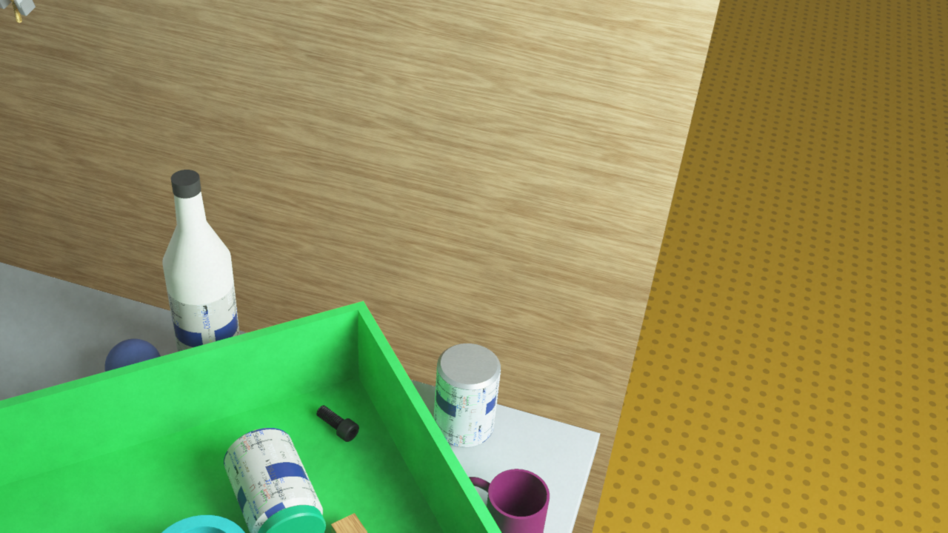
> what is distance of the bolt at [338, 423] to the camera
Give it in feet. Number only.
4.0
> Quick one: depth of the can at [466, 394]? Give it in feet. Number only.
3.8
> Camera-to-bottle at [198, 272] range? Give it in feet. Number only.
3.8
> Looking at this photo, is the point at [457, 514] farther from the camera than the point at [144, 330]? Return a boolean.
False
